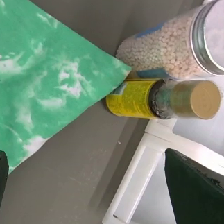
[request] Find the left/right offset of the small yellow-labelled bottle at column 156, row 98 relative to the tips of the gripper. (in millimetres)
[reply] 60 millimetres to the right to line up with the small yellow-labelled bottle at column 156, row 98.
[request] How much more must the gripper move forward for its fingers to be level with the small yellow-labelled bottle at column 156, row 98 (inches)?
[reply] Around 3.2 inches to go.
